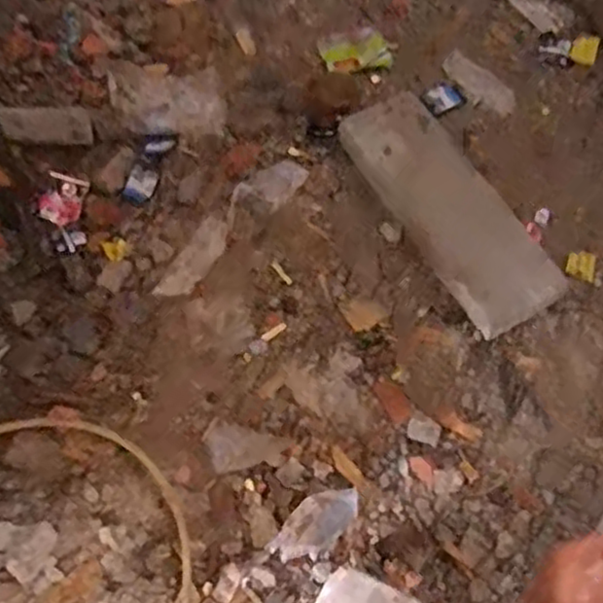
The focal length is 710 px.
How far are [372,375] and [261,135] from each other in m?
0.65

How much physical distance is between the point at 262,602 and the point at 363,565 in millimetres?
193

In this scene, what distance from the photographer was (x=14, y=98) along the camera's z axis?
173.4 cm

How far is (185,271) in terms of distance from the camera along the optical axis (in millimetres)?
1554

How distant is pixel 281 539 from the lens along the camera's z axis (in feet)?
4.25

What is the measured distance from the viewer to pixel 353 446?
137.6cm

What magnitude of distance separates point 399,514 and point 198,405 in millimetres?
440

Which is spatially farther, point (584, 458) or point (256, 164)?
point (256, 164)

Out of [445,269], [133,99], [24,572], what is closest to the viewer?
[24,572]

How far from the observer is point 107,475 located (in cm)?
133.2

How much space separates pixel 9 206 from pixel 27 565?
2.521 ft

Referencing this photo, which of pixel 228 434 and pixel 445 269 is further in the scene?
pixel 445 269

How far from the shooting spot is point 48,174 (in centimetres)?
162.9

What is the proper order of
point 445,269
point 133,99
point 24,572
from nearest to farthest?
point 24,572 → point 445,269 → point 133,99

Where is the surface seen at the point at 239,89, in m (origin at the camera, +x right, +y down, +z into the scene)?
(-0.150, -0.515, 1.763)

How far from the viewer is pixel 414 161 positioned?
1623 millimetres

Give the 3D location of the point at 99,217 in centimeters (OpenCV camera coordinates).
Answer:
(-45.4, -18.8, 161.6)

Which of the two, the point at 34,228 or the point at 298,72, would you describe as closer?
the point at 34,228

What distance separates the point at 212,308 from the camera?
1.51 metres

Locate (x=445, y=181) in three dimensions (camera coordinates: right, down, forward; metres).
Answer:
(0.321, -0.266, 1.592)

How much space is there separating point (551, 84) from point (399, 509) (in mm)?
1124

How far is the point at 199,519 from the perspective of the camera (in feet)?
4.30

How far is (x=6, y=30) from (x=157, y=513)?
1247 mm
